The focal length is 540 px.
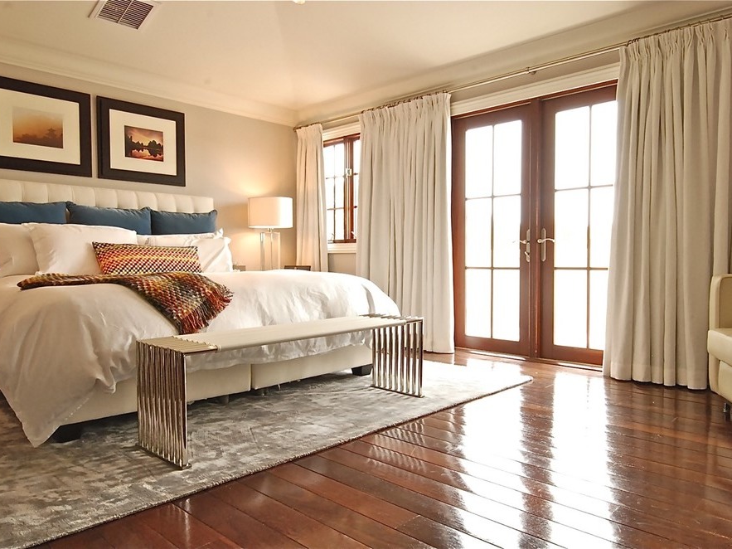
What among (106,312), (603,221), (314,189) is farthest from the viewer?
(314,189)

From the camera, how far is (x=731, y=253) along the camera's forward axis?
3.19 m

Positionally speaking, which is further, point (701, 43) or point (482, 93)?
point (482, 93)

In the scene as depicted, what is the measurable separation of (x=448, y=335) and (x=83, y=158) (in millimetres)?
3299

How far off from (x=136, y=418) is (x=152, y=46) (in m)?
3.04

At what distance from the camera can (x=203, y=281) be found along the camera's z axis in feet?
9.12

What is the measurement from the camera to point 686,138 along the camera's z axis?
3.31m

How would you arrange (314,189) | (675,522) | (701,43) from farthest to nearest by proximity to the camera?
(314,189)
(701,43)
(675,522)

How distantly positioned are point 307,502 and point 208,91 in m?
4.32

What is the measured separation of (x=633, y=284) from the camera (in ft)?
11.6

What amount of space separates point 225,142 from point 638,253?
150 inches

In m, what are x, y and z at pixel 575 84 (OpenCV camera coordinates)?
(1.50, -1.36, 3.89)

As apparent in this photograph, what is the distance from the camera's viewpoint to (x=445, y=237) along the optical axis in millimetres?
4543

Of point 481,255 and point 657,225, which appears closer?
point 657,225

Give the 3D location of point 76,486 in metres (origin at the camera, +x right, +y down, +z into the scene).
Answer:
(-1.01, 0.74, 1.88)

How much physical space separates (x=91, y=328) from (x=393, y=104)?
11.5 ft

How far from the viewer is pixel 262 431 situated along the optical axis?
2485mm

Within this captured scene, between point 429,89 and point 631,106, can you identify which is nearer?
point 631,106

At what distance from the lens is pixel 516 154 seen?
4.34 metres

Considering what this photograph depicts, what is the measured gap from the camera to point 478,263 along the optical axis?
461 cm

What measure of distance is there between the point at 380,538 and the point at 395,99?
4.19m

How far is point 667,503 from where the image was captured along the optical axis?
1.75 m

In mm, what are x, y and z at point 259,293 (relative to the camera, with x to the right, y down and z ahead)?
(-587, 108, 2995)
